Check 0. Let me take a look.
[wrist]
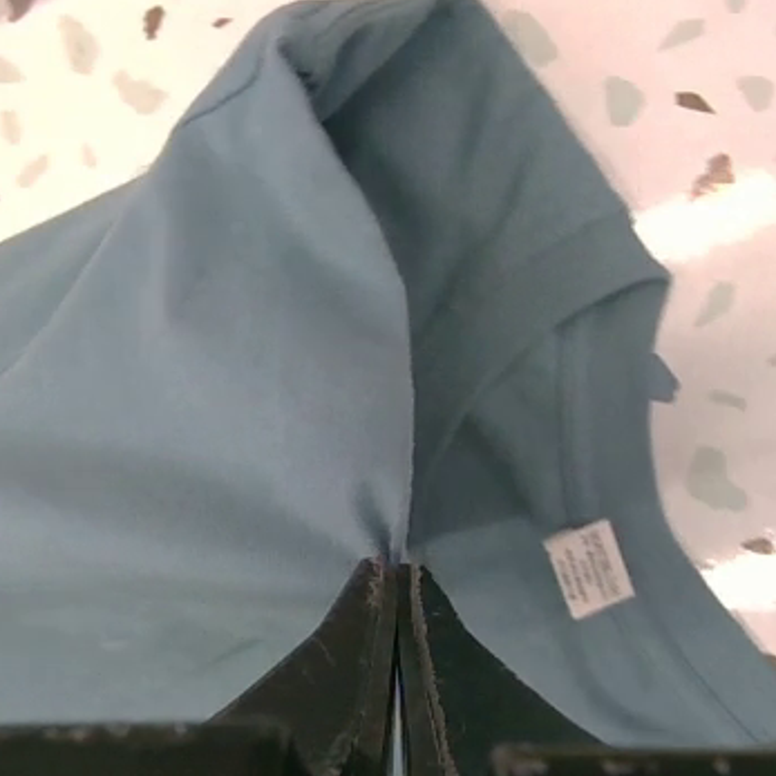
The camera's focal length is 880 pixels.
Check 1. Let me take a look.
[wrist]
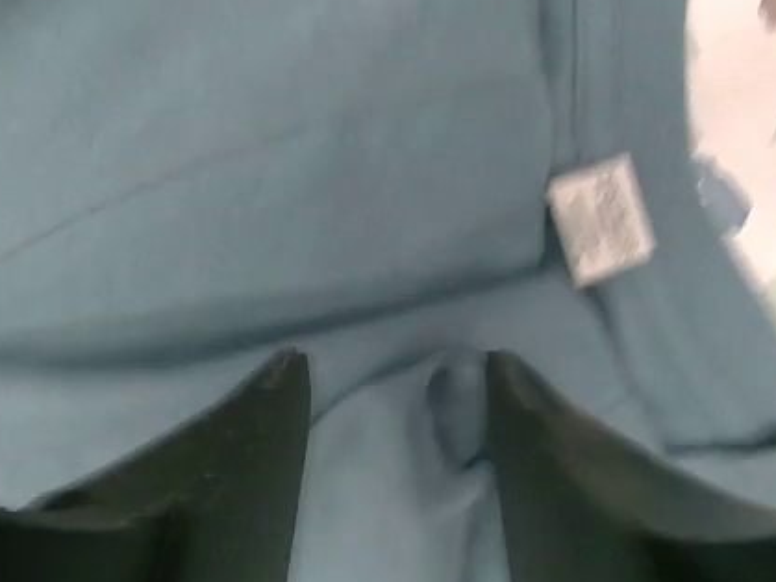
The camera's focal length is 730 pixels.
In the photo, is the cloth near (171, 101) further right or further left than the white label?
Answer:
left
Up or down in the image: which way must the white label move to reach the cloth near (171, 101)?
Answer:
up
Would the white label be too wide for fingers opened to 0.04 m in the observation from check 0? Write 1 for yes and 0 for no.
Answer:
0
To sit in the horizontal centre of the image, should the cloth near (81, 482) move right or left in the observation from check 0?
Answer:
right
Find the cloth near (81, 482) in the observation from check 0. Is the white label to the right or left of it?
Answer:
right
